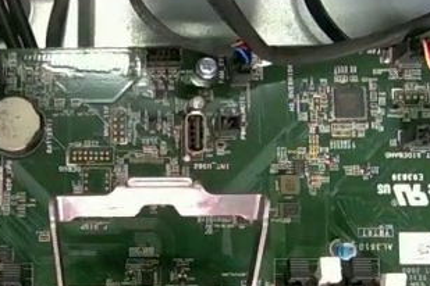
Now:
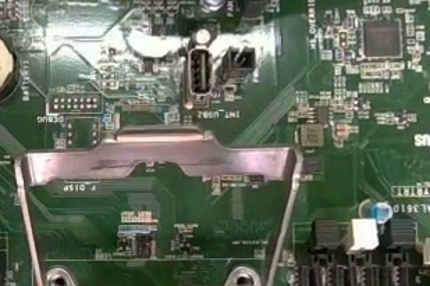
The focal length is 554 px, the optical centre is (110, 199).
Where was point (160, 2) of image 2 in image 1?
[163, 71]
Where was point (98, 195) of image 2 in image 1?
[109, 233]
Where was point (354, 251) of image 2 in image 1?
[322, 284]
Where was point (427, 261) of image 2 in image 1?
out of view
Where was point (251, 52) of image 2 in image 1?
[237, 116]
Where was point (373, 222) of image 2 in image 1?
[338, 260]
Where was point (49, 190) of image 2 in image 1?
[68, 229]
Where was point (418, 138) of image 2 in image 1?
[380, 187]
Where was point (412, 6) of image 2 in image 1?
[375, 75]
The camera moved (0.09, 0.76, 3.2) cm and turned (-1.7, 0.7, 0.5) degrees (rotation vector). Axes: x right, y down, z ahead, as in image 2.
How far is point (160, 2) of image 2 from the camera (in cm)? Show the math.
Match in image 1: (163, 71)
Lens distortion: small
With the camera's turn undone = (163, 71) rotated by (1.7, -0.7, -0.5) degrees = (155, 53)
Parallax in y = 53 − 2 = 51 px
Pixels from centre = 53 − 199 = -146 px
Depth = (focal length × move down − pixels from centre × move ahead) ÷ parallax = (554 × 0.76 − (-146) × 3.2) ÷ 51 = (421.04 − (-467.2)) ÷ 51 = 888.24 ÷ 51 = 17.4 cm
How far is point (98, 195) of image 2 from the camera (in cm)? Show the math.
Match in image 1: (109, 233)
Lens distortion: small
With the camera's turn undone = (109, 233) rotated by (1.7, -0.7, -0.5) degrees = (102, 217)
Parallax in y = 217 − 195 = 22 px
Pixels from centre = 217 − 199 = 18 px
Depth = (focal length × move down − pixels from centre × move ahead) ÷ parallax = (554 × 0.76 − 18 × 3.2) ÷ 22 = (421.04 − 57.6) ÷ 22 = 363.44 ÷ 22 = 16.5 cm
